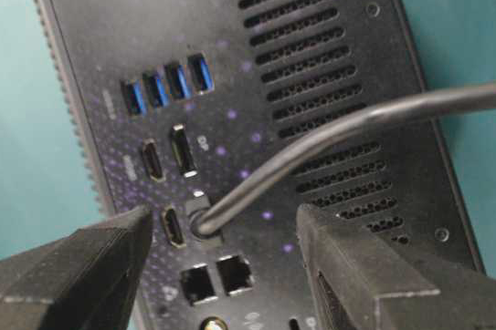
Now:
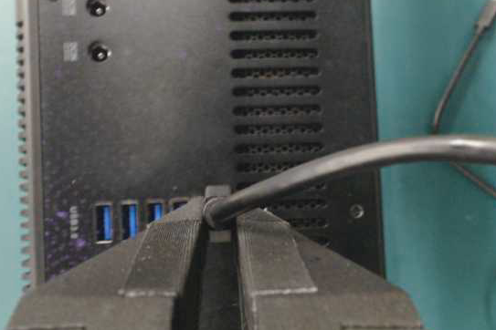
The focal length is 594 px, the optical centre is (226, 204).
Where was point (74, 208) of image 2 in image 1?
[106, 92]
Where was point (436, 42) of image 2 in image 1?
out of view
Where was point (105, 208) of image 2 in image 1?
[133, 83]
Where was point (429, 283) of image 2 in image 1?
out of view
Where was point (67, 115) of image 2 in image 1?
[76, 10]
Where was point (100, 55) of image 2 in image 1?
out of view
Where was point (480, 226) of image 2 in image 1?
out of view
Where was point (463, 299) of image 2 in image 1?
out of view
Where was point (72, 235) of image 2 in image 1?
[111, 116]
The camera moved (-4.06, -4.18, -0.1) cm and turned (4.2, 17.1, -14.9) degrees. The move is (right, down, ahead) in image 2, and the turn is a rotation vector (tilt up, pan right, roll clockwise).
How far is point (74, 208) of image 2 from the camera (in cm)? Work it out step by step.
Match in image 1: (106, 92)
Lens distortion: small
Corrected for the turn = (106, 92) rotated by (-4.2, -17.1, 14.9) degrees = (-59, 73)
Parallax in y = 73 - 208 = -135 px
Pixels from centre = 73 - 204 = -131 px
Depth = (focal length * move down - pixels from centre * move ahead) / parallax = (594 * (-4.18) - (-131) * (-0.1)) / (-135) = (-2482.92 - 13.1) / (-135) = -2496.02 / (-135) = 18.5 cm
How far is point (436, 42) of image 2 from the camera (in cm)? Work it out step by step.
Match in image 1: out of view, so can't triangulate
Depth by eye ≈ 35.7 cm
